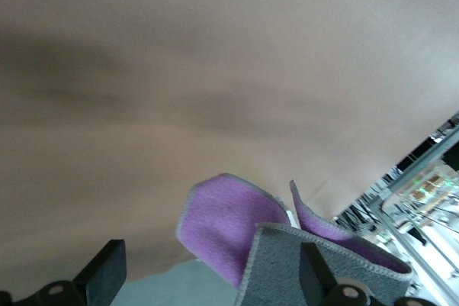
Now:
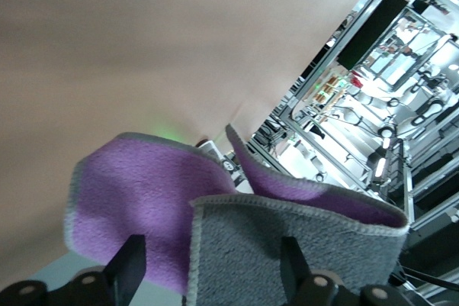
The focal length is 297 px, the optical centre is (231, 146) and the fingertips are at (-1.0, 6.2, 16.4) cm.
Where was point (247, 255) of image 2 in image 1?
[286, 269]
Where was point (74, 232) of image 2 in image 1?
[182, 225]
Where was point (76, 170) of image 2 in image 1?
[192, 189]
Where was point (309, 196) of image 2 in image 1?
[337, 237]
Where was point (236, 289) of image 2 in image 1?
[274, 291]
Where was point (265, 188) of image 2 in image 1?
[307, 226]
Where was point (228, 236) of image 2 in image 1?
[275, 251]
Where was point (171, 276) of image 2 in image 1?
[232, 271]
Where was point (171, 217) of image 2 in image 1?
[241, 233]
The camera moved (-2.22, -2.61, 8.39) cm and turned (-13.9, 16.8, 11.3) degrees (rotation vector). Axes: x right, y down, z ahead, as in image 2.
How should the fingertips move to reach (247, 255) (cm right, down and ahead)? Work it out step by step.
Same point in image 1: (286, 269)
Lens distortion: small
With the camera's turn undone = (286, 269) rotated by (13.9, -16.8, -11.3) degrees = (212, 186)
Parallax in y = 186 - 255 = -69 px
Pixels from centre = 186 - 146 = 40 px
Depth = (focal length × move down - pixels from centre × move ahead) / parallax = (297 × (-2.61) - 40 × 8.39) / (-69) = (-775.17 - 335.6) / (-69) = -1110.77 / (-69) = 16.1 cm
Right of the camera = (x - centre x) × depth / focal length = (247 - 231) × 16.1 / 297 = 0.9 cm
Down from the camera = (y - centre y) × depth / focal length = (255 - 146) × 16.1 / 297 = 5.9 cm
Offset = (right, down, depth) - fingertips = (0.9, 5.9, 16.1) - (-1.0, 6.2, 16.4) = (1.9, -0.3, -0.3) cm
Between the fingers? yes
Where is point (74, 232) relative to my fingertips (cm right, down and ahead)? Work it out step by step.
Same point in image 1: (182, 225)
Lens distortion: small
With the camera's turn undone = (182, 225) rotated by (13.9, -16.8, -11.3) degrees = (100, 172)
Parallax in y = 172 - 232 = -60 px
Pixels from centre = 172 - 146 = 26 px
Depth = (focal length × move down - pixels from centre × move ahead) / parallax = (297 × (-2.61) - 26 × 8.39) / (-60) = (-775.17 - 218.14) / (-60) = -993.31 / (-60) = 16.6 cm
Right of the camera = (x - centre x) × depth / focal length = (74 - 231) × 16.6 / 297 = -8.8 cm
Down from the camera = (y - centre y) × depth / focal length = (232 - 146) × 16.6 / 297 = 4.8 cm
Offset = (right, down, depth) - fingertips = (-8.8, 4.8, 16.6) - (-1.0, 6.2, 16.4) = (-7.8, -1.4, 0.2) cm
Between the fingers? no
